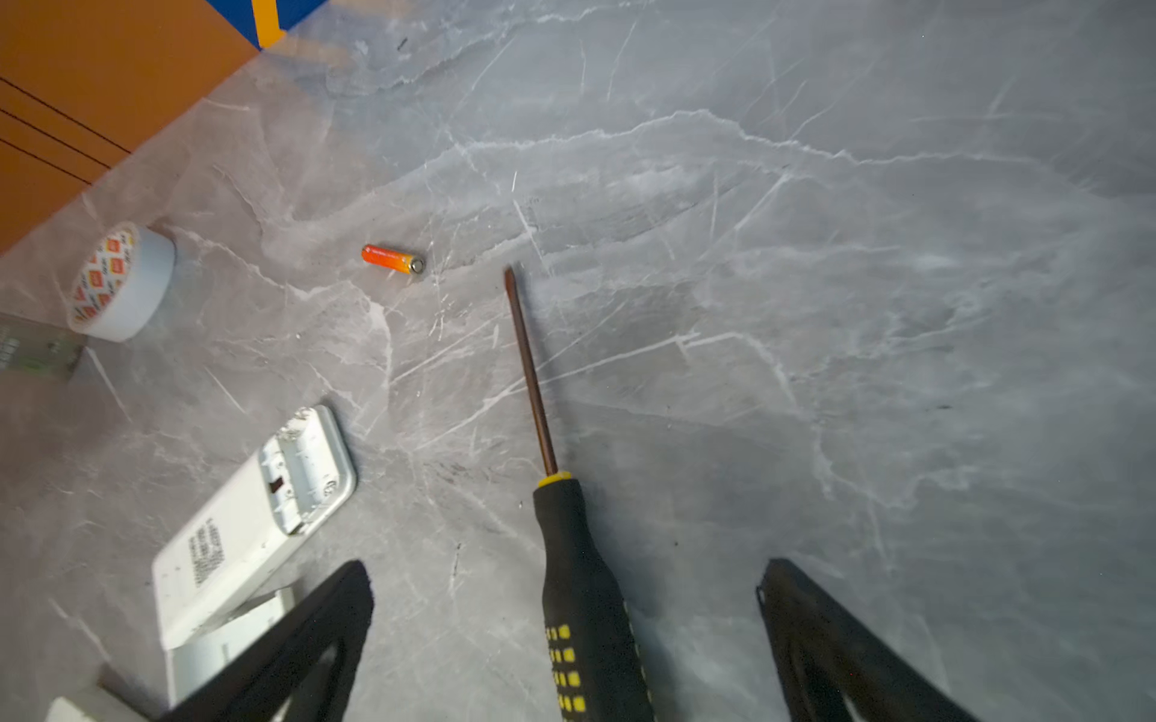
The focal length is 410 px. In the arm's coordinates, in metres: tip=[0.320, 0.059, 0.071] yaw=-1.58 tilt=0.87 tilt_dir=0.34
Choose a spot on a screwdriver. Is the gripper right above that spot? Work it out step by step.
Screwdriver: at (599, 678)
Going straight down, the gripper lands at: (625, 549)
Offset right in the image ~ -0.003 m
Offset up in the image ~ -0.029 m
Image right, in the arm's axes = (cos(yaw), sin(yaw)) = (cos(-1.58), sin(-1.58)) = (-0.009, -1.000)
Image up, in the arm's axes = (-sin(yaw), cos(yaw)) = (1.000, -0.009)
Move = offset right * image right + offset up * image up = -0.003 * (-0.009, -1.000) + (-0.029) * (1.000, -0.009) = (-0.029, 0.003) m
Goal = tip + move = (0.320, 0.059) + (-0.029, 0.003) = (0.291, 0.062) m
Distance to move = sqrt((-0.029)**2 + 0.003**2) = 0.029 m
Lined up (within 0.02 m)? 0.029 >= 0.02, so no
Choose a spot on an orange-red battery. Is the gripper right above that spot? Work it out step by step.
Orange-red battery: at (375, 254)
Going straight down, the gripper lands at: (625, 549)
Offset right in the image ~ -0.136 m
Offset up in the image ~ 0.143 m
Image right, in the arm's axes = (cos(yaw), sin(yaw)) = (cos(-1.58), sin(-1.58)) = (-0.009, -1.000)
Image up, in the arm's axes = (-sin(yaw), cos(yaw)) = (1.000, -0.009)
Move = offset right * image right + offset up * image up = -0.136 * (-0.009, -1.000) + 0.143 * (1.000, -0.009) = (0.144, 0.135) m
Goal = tip + move = (0.320, 0.059) + (0.144, 0.135) = (0.464, 0.194) m
Distance to move = sqrt(0.144**2 + 0.135**2) = 0.197 m
Lined up (within 0.02 m)? 0.197 >= 0.02, so no
